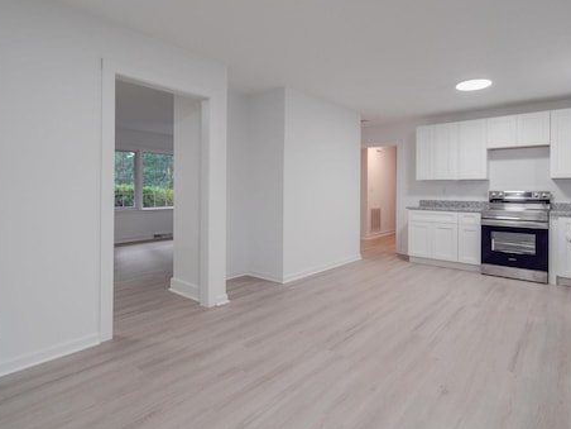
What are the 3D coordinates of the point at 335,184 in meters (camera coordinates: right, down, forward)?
(0.78, -0.48, 5.12)

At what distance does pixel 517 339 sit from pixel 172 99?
5.09 m

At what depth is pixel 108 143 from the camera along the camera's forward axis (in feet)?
8.67

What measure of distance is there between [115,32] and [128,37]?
0.32 feet

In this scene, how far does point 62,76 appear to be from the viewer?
2.40 meters

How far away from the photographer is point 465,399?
1.93 meters

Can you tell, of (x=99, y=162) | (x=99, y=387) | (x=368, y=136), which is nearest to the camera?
(x=99, y=387)

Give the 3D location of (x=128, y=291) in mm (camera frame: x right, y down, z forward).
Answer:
(-1775, 857, 4047)

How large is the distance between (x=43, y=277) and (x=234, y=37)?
229cm

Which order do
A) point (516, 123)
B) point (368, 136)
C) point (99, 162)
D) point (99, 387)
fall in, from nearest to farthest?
1. point (99, 387)
2. point (99, 162)
3. point (516, 123)
4. point (368, 136)

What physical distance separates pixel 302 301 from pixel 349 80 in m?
2.55

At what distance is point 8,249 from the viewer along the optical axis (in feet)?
7.41

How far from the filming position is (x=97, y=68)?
8.39ft

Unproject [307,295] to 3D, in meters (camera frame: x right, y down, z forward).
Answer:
(0.26, 0.88, 3.81)

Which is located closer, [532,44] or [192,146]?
[532,44]

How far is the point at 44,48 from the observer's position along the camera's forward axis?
2.31 metres

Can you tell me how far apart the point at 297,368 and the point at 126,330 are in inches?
60.0

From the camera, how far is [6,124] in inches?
86.4

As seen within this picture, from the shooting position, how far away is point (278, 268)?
4.35 meters

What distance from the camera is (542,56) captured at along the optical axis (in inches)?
116

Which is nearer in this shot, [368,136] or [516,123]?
[516,123]

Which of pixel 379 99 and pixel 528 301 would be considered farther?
pixel 379 99

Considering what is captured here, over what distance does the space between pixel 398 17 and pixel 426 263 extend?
3.92 m
